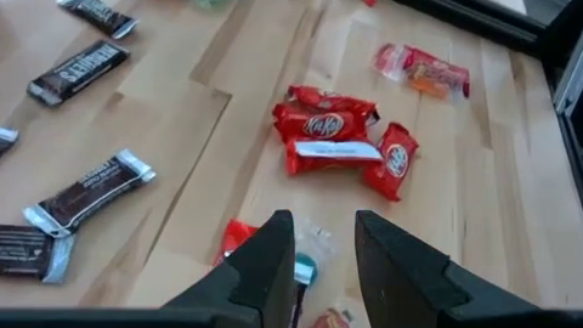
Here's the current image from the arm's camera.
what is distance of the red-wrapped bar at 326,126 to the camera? 32.9 cm
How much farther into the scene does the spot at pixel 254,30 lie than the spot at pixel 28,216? 17.9 cm
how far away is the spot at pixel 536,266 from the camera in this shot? 33.3 cm
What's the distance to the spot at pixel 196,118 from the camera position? 32.6 cm
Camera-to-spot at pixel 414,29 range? 50.5 cm
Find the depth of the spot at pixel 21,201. 24.9 cm
